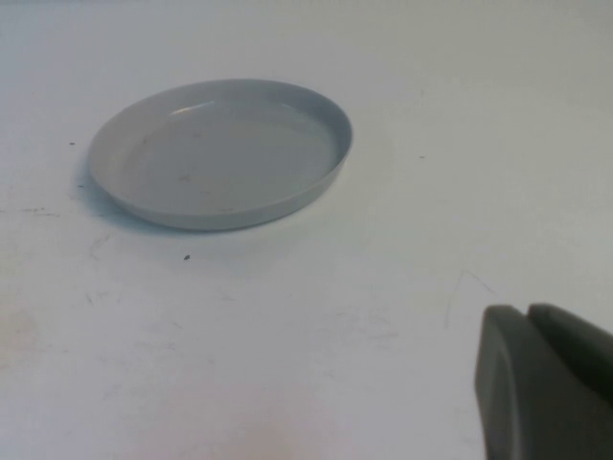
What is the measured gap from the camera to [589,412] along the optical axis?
0.076m

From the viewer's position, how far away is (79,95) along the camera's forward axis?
50.0 centimetres

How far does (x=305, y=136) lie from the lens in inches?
17.29

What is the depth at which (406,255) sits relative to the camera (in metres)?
0.339

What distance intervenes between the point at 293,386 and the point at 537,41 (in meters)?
0.469

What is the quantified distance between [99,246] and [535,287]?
25.3cm

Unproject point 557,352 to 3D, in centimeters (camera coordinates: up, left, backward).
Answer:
(-1.9, -4.2, -9.4)

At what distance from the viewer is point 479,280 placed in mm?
323

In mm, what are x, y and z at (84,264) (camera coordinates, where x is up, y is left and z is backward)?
(-16, 124, -337)

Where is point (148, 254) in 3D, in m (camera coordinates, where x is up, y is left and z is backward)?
(-0.011, 0.088, -0.342)

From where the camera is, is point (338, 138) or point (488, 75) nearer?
point (338, 138)

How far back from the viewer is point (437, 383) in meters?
0.273

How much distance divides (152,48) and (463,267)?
40.0 cm

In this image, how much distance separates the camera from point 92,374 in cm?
27.8

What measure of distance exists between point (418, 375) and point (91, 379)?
155 millimetres

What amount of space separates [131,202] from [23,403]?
0.450ft

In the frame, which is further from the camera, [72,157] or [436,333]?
[72,157]

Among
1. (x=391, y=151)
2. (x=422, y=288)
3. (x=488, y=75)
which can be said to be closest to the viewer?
(x=422, y=288)

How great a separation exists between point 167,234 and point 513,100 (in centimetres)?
31.0

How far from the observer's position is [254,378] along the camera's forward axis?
0.904 ft

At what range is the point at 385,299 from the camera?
313 millimetres

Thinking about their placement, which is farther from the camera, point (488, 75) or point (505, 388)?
point (488, 75)

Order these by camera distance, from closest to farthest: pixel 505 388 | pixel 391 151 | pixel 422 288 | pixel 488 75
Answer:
1. pixel 505 388
2. pixel 422 288
3. pixel 391 151
4. pixel 488 75
